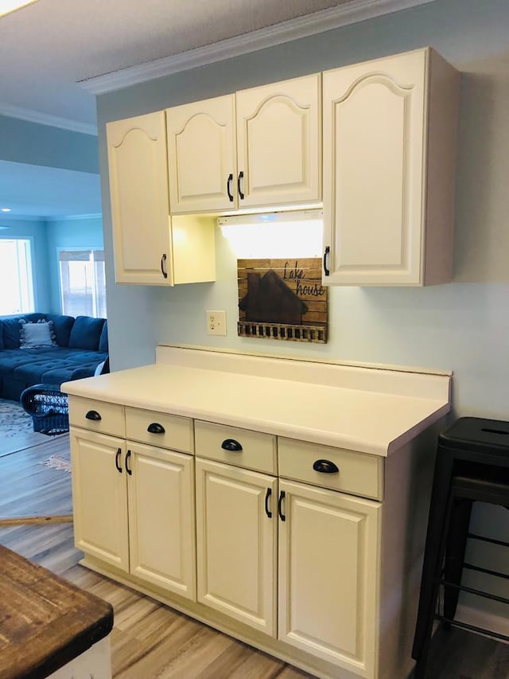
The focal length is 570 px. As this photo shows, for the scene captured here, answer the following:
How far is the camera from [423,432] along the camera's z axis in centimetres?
207

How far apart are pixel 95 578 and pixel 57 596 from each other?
1875 mm

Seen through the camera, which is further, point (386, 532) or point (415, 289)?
point (415, 289)

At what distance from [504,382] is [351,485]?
0.71m

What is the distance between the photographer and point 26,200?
6066mm

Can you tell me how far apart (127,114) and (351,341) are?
1.70 metres

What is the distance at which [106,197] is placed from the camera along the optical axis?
10.3ft

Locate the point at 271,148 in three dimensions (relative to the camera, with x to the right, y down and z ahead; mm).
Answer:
(64, -718, 2139)

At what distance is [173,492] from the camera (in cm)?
225

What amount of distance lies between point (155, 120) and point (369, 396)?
1471 mm

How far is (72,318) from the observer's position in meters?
8.21

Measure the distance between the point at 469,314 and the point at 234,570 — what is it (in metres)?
1.28

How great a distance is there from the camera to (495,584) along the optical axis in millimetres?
2150

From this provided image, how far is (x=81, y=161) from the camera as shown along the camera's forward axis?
3877mm

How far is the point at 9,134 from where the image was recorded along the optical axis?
3.42m

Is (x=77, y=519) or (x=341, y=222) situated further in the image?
(x=77, y=519)

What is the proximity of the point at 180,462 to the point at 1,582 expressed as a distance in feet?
4.10

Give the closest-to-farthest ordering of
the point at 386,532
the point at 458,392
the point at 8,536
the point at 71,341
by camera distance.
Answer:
the point at 386,532 → the point at 458,392 → the point at 8,536 → the point at 71,341

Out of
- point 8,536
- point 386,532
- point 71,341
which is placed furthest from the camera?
point 71,341

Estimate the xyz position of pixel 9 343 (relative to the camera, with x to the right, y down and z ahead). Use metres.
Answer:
(-3.38, 0.05, 7.85)

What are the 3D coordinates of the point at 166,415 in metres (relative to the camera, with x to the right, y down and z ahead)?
(-0.35, 0.30, 2.23)

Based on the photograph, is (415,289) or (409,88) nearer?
(409,88)

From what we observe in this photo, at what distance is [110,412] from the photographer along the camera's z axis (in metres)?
2.43
